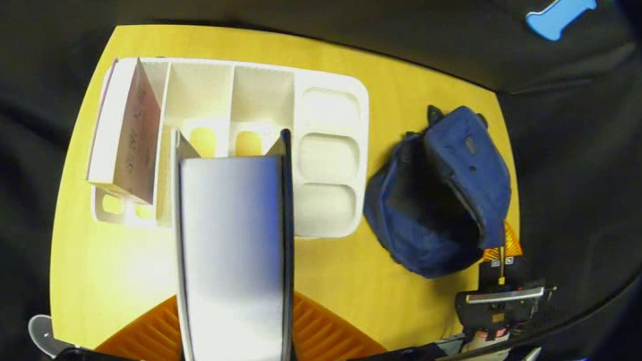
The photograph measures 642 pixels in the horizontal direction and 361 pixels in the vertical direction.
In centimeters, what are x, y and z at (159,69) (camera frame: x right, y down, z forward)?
(-19.5, -16.3, 29.5)

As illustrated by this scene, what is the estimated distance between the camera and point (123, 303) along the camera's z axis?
14.29 inches

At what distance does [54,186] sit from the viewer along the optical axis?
55.6cm

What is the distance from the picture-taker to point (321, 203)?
0.37 m

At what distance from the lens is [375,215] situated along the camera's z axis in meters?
0.53

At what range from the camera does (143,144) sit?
0.968 feet

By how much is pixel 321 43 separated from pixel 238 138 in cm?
33.0

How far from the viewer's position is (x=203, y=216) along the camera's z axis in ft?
0.29

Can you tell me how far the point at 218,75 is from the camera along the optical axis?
1.112ft

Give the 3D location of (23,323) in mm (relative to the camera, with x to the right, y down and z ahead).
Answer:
(-966, 613, 456)

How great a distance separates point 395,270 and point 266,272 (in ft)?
1.76

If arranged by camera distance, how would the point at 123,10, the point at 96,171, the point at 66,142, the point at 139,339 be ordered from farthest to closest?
the point at 66,142, the point at 123,10, the point at 96,171, the point at 139,339

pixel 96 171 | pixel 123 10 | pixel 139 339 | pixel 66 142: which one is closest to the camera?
pixel 139 339

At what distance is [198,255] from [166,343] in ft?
0.14

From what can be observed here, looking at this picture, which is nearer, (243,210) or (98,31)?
(243,210)

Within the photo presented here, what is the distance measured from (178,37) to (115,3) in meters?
0.17

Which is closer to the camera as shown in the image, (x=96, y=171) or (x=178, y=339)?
(x=178, y=339)

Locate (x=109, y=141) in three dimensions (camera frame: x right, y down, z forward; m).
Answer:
(-0.196, -0.042, 0.215)

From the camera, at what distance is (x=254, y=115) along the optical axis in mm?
455

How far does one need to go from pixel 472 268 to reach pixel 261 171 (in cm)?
76.1

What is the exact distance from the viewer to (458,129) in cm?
59.5

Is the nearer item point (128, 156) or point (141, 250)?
point (128, 156)

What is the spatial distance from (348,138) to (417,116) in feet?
1.21
